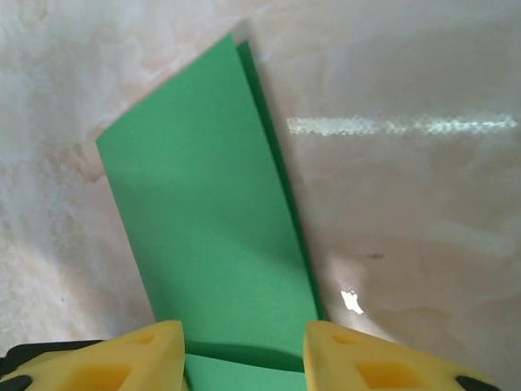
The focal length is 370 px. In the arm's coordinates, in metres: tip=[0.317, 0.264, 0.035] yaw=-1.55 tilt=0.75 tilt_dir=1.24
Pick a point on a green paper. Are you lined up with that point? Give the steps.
Green paper: pixel (188, 158)
Where the gripper would land if lowered vertically: (298, 302)
Offset right in the picture ~ -0.046 m
Offset up in the picture ~ 0.041 m
Picture right, in the arm's axes = (cos(yaw), sin(yaw)) = (cos(-1.55), sin(-1.55)) = (0.021, -1.000)
Picture up, in the arm's axes = (-sin(yaw), cos(yaw)) = (1.000, 0.021)
Move = offset right * picture right + offset up * picture up = -0.046 * (0.021, -1.000) + 0.041 * (1.000, 0.021) = (0.040, 0.047) m
Goal = tip + move = (0.317, 0.264) + (0.040, 0.047) = (0.357, 0.311) m
Distance to move = sqrt(0.040**2 + 0.047**2) = 0.062 m
Lined up (within 0.02 m)? 0.062 >= 0.02, so no
